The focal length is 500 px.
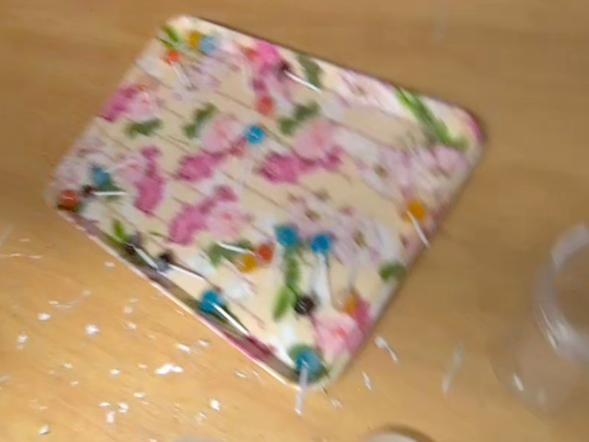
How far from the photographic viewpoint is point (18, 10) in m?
0.560

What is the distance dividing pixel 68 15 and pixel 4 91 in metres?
0.108

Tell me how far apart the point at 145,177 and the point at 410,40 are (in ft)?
0.769

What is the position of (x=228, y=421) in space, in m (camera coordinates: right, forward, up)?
(-0.045, 0.328, -0.126)

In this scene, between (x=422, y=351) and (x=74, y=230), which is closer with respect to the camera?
(x=422, y=351)

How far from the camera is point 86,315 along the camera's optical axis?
1.232ft

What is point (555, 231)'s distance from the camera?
1.162ft

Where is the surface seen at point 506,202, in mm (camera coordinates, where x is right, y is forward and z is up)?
(130, 366, 9)

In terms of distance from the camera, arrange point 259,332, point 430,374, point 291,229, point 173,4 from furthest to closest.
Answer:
1. point 173,4
2. point 291,229
3. point 259,332
4. point 430,374

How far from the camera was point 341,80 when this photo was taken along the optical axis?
1.379 feet

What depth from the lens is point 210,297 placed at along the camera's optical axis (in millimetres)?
360

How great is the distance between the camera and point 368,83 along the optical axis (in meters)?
0.411

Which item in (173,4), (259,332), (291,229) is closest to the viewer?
(259,332)

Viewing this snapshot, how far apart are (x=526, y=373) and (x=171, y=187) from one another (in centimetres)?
27.1

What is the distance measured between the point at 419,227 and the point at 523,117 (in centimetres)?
10.3

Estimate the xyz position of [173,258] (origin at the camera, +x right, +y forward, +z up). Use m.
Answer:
(-0.096, 0.382, -0.028)

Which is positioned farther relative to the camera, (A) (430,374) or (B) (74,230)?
(B) (74,230)

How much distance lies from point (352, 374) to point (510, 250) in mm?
121

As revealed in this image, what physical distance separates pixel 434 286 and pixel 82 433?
0.864 ft

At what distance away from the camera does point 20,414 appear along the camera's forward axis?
34.8cm

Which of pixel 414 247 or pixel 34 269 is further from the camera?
pixel 34 269

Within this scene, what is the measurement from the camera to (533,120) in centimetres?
38.9

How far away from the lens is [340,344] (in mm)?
337
